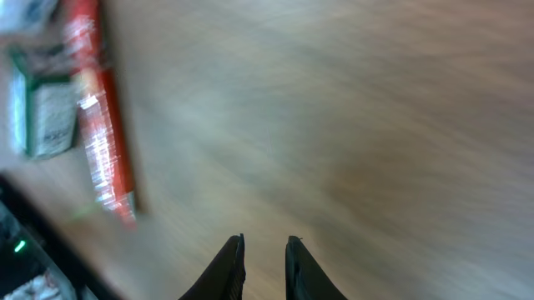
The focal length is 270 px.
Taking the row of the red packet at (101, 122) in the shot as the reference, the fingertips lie below it.
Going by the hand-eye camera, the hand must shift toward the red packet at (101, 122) up.
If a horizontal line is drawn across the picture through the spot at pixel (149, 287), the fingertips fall above it.
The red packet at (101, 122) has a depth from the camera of 16.5 centimetres.
